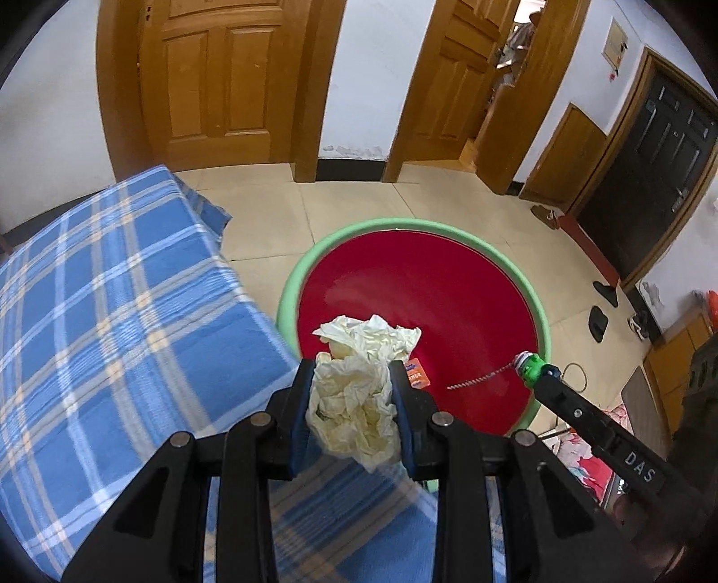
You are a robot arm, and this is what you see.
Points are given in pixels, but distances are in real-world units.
Operator: How far does pixel (x=299, y=385) sit from pixel (x=355, y=426)? Tell me briefly.
Robot: Close to 2.5 centimeters.
Operator: Can you tell if pixel (x=423, y=166) is closer to the camera than the crumpled pale yellow paper wad?
Robot: no
